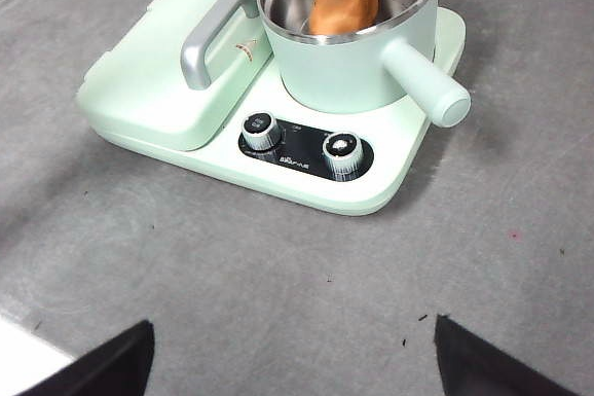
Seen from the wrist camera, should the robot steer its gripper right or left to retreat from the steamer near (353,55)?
left
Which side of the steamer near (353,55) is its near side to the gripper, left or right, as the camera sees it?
left
